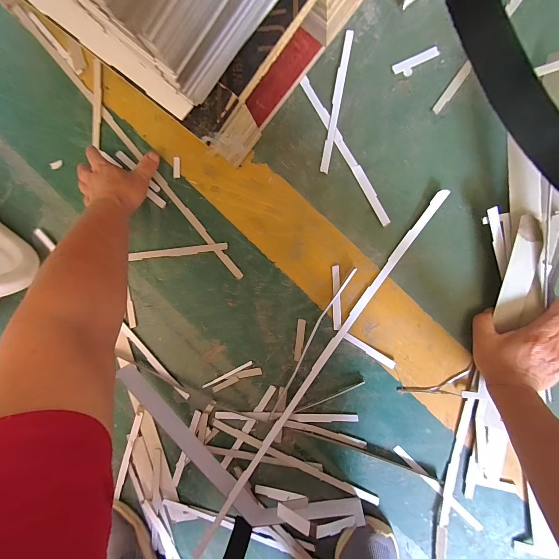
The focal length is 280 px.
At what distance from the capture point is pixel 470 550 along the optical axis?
0.42 m

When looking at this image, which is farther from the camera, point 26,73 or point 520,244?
point 26,73

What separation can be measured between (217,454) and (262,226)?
1.280ft

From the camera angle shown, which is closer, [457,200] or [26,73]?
[457,200]

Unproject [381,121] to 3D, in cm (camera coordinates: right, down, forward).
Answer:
(14.4, -22.3, 38.9)

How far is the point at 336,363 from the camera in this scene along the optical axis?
426 mm

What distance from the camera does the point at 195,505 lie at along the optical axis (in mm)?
486

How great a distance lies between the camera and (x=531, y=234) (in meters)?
0.33

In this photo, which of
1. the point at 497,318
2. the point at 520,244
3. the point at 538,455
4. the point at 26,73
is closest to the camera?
the point at 538,455

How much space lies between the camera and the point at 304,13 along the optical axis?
0.29 meters

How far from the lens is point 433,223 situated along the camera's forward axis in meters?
0.39

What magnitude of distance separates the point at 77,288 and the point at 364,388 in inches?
15.40

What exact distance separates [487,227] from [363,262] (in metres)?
0.16

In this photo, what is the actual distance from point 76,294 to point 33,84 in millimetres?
458

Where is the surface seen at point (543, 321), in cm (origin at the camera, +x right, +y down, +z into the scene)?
(32.8, 5.3, 34.2)

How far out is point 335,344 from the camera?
422 millimetres

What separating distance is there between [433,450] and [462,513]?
100mm

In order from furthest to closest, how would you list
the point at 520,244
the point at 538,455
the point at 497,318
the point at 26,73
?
the point at 26,73
the point at 497,318
the point at 520,244
the point at 538,455

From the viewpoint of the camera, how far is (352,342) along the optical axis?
0.42 m

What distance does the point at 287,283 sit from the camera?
1.410 ft

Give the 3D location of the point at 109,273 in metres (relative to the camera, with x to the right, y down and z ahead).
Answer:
(-0.165, -0.005, 0.267)

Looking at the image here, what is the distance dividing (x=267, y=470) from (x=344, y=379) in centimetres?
20.7

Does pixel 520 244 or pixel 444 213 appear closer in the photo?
pixel 520 244
